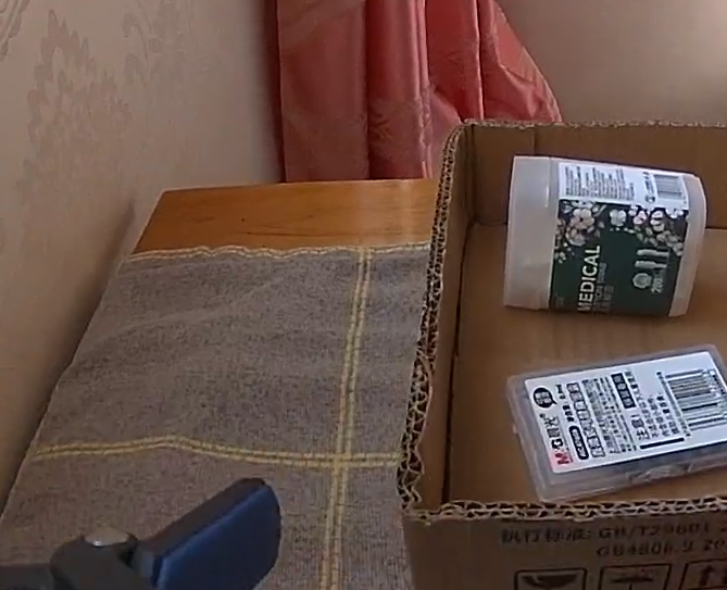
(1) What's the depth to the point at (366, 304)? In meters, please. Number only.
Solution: 0.394
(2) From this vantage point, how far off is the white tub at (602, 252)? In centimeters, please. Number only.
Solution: 32.6
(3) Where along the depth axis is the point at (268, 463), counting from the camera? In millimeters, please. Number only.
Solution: 320
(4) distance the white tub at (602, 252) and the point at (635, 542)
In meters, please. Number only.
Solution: 0.156
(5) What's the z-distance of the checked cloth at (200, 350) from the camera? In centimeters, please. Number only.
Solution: 36.8
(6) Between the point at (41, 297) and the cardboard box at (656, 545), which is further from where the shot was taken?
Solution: point at (41, 297)
